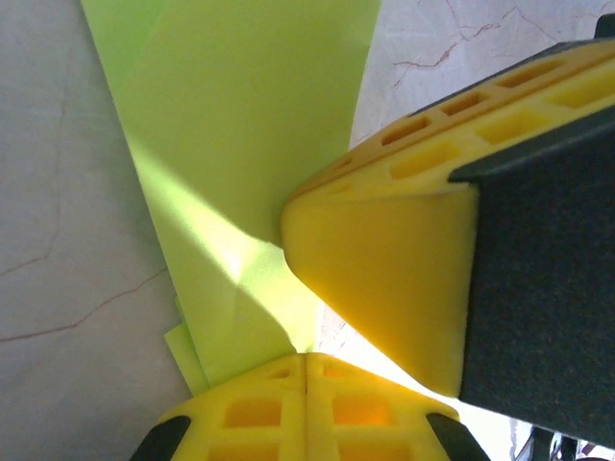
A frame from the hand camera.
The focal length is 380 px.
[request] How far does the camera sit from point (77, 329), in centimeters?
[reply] About 6.0 cm.
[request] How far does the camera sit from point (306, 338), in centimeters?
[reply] About 9.1 cm.
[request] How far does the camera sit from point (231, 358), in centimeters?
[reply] About 7.8 cm.
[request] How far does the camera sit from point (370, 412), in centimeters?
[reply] About 7.3 cm.
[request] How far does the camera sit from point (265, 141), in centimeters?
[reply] About 7.3 cm.
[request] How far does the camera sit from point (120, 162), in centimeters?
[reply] About 5.9 cm.
